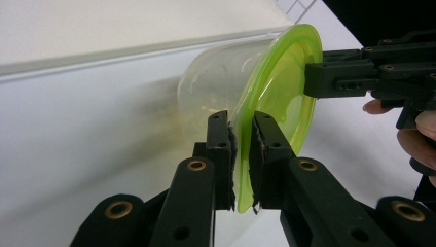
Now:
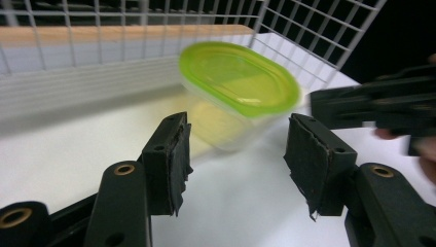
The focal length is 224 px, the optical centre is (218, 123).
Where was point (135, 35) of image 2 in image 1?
out of view
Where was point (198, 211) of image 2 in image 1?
[137, 99]
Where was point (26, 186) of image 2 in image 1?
out of view
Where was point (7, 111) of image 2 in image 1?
out of view
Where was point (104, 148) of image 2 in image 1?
[35, 15]
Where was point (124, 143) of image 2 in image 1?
[62, 16]
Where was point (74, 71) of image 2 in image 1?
out of view
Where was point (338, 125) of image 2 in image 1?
moved
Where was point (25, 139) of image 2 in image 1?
out of view
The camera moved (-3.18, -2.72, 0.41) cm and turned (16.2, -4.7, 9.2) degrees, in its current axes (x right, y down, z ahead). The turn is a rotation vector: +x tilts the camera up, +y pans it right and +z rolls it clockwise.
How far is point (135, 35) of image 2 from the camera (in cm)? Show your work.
Match in image 1: out of view, so can't triangulate
Depth by eye ~ 40.4 cm
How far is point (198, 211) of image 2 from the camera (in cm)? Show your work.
Match in image 1: (137, 99)
Lens distortion: small
With the camera's turn undone = (137, 99) rotated by (-16.2, 4.7, -9.2) degrees = (158, 174)
Disparity in x = 158 - 198 = -40 px
Pixels from centre = 158 - 218 = -60 px
Depth = (focal length * move right - pixels from centre * move ahead) / disparity = (224 * (-3.18) - (-60) * 0.41) / (-40) = (-712.32 - (-24.6)) / (-40) = -687.72 / (-40) = 17.2 cm
